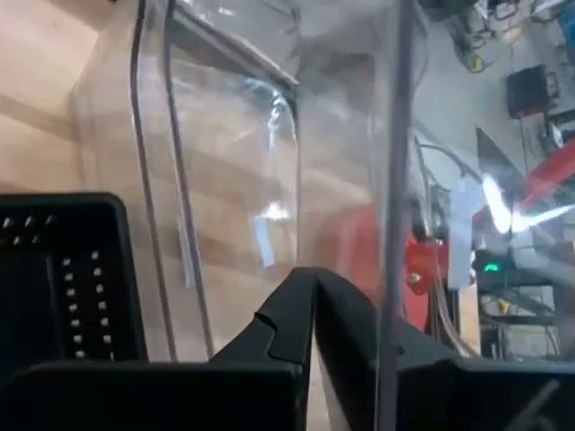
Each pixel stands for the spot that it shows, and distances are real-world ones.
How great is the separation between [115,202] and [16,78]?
9.5cm

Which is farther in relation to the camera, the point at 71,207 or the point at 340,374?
the point at 71,207

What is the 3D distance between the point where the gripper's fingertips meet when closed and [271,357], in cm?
5.2

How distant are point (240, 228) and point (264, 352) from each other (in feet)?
0.72

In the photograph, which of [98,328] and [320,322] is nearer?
[320,322]

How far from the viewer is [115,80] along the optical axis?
0.23 m

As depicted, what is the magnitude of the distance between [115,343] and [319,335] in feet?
0.34

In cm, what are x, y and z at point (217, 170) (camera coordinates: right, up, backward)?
(-4.9, 3.1, -27.2)

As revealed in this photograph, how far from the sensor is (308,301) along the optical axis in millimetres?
81

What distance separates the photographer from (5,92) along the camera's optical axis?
0.18 m

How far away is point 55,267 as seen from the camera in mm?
178

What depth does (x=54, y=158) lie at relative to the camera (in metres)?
0.19

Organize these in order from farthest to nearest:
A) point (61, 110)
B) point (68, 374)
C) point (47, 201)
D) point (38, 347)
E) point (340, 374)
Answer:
point (61, 110) → point (38, 347) → point (47, 201) → point (340, 374) → point (68, 374)

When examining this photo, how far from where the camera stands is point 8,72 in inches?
7.40

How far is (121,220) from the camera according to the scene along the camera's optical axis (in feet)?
0.52

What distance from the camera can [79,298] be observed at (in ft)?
0.56

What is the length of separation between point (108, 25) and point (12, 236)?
0.468 feet

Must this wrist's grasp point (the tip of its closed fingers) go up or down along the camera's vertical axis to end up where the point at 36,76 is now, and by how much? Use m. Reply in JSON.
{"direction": "up", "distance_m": 0.092}

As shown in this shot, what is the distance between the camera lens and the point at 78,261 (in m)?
0.17

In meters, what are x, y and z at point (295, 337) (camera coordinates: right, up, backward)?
(0.001, -0.021, -0.066)

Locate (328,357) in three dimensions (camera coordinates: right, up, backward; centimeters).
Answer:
(0.9, -3.1, -8.5)

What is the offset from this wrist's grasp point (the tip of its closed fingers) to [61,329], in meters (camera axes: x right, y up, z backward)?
(-0.113, -0.033, -0.066)

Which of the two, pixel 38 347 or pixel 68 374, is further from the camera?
pixel 38 347

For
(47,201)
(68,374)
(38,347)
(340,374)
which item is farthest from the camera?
(38,347)

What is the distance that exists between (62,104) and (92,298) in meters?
0.11

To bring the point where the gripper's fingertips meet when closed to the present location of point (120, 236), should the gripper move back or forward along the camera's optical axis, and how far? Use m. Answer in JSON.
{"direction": "forward", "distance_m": 0.047}

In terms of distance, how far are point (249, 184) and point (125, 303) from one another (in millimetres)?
152
